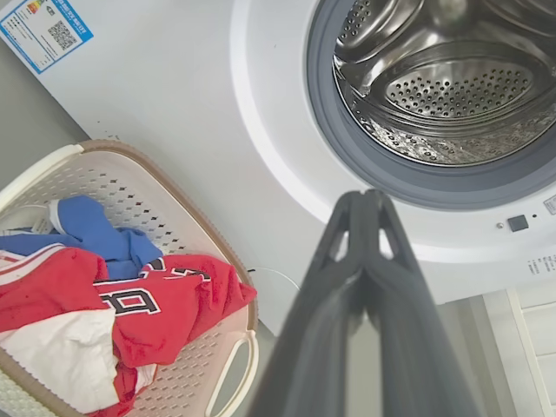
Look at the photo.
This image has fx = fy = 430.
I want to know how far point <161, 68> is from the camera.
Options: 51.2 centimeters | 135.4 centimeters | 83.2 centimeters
51.2 centimeters

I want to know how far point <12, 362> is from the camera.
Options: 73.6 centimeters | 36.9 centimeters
36.9 centimeters

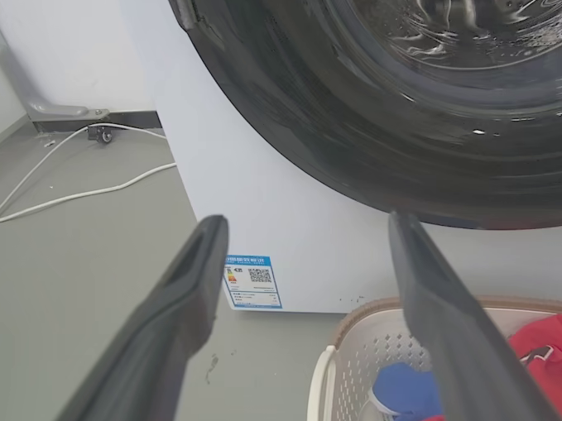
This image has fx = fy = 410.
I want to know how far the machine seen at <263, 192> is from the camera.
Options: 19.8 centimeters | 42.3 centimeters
42.3 centimeters

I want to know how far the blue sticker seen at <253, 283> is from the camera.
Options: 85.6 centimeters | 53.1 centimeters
53.1 centimeters

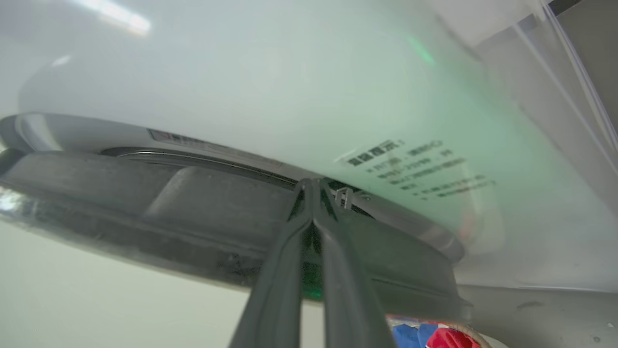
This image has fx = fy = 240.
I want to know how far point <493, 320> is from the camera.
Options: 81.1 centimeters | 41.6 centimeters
41.6 centimeters

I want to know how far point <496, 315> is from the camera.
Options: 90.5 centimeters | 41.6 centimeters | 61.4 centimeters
41.6 centimeters

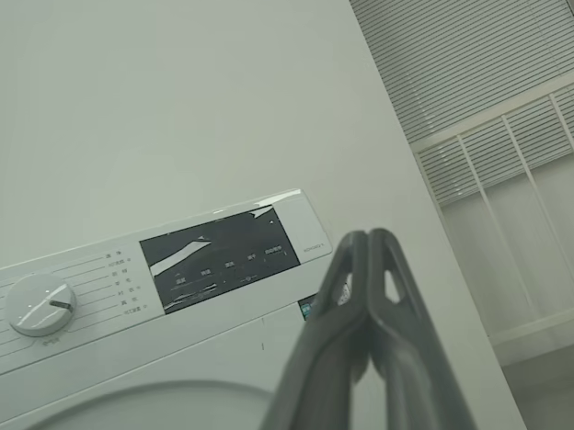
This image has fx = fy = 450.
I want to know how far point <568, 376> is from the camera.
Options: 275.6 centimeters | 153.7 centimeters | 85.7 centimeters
153.7 centimeters

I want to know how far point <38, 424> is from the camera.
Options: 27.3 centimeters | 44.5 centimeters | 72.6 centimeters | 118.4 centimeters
44.5 centimeters

